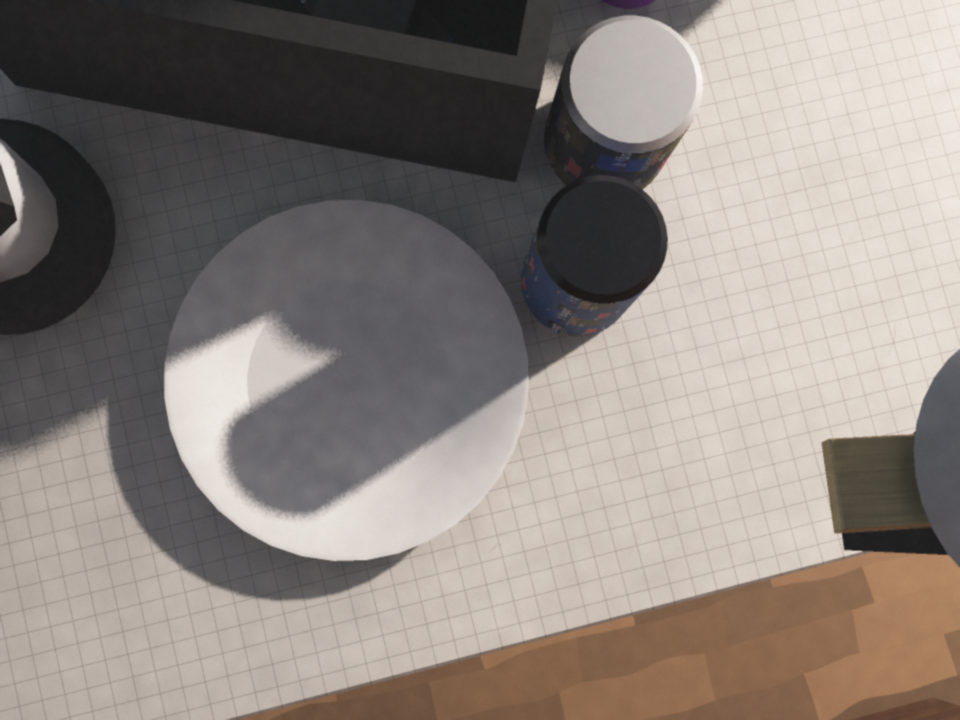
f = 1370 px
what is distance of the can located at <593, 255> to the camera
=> Approximately 683 millimetres
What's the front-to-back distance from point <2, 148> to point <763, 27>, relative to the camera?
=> Approximately 160 millimetres
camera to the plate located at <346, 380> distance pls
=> Approximately 788 millimetres
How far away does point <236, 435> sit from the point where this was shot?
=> Approximately 777 millimetres
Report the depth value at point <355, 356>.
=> Approximately 790 millimetres
